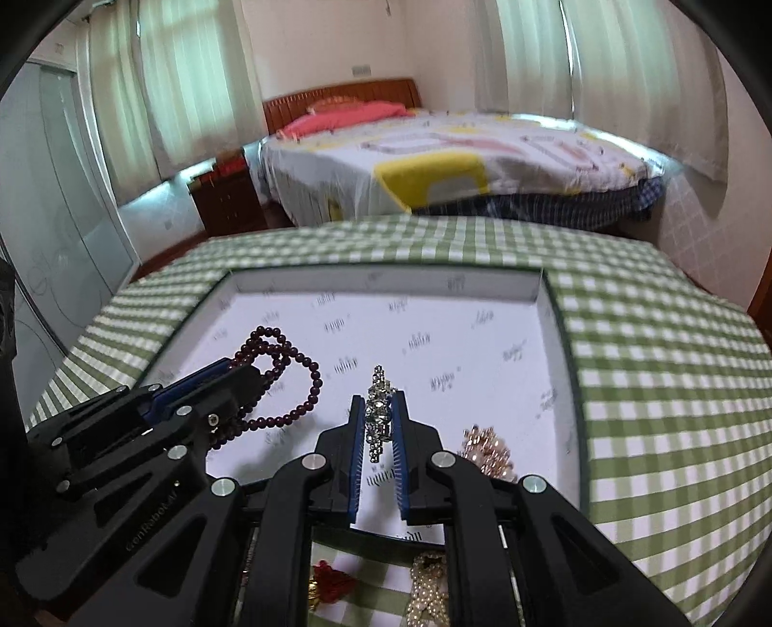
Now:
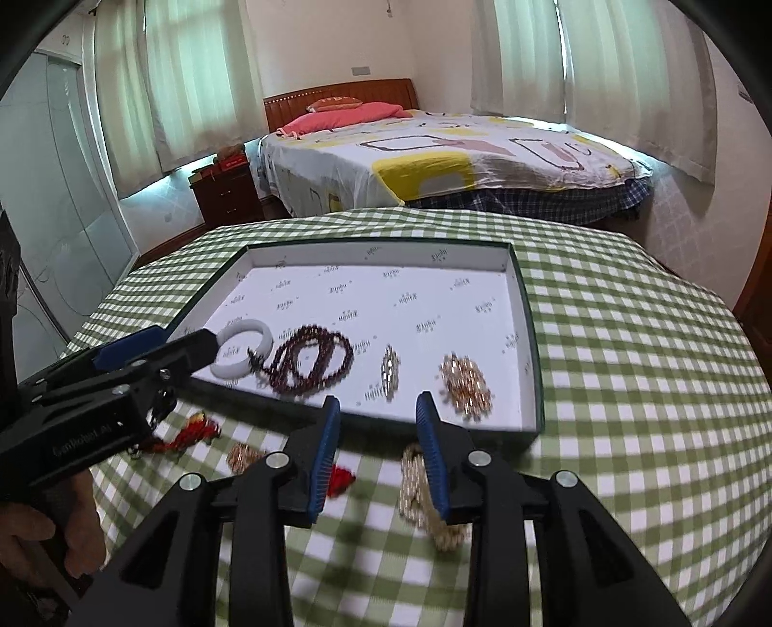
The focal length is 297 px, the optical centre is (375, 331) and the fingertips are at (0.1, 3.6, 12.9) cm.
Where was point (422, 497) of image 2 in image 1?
[434, 608]
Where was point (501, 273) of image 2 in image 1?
[531, 304]
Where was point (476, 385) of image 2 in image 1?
[501, 472]
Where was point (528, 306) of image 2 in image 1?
[569, 351]
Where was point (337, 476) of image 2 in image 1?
[334, 578]
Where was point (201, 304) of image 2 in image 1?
[184, 339]
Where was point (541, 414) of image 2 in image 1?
[586, 499]
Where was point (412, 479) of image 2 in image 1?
[424, 591]
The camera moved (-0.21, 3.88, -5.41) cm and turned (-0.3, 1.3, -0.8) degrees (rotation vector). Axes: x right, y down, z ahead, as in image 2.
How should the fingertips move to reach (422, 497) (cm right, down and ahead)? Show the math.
In image 1: (434, 608)
Lens distortion: too large to triangulate
Estimated depth ≈ 14.5 cm
Right of the camera ≈ 2.6 cm
Down from the camera ≈ 9.3 cm
Offset = (right, down, depth) - fingertips = (2.6, 9.3, 14.5) - (0.1, 3.6, 12.9) = (2.5, 5.7, 1.6) cm
Between the fingers? no
